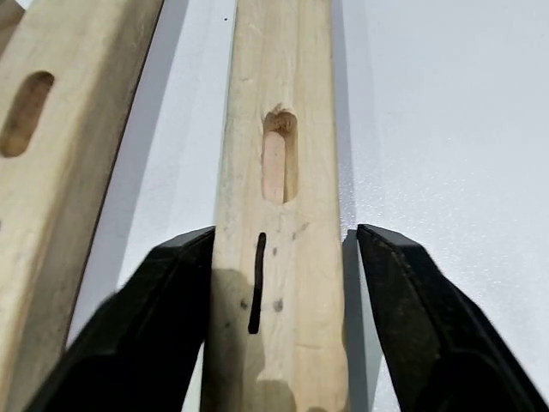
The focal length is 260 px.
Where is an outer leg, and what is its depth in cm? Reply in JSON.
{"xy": [274, 103], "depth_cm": 9.7}
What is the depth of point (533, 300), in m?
0.10
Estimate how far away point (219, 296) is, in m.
0.08
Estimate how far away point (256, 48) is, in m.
0.10
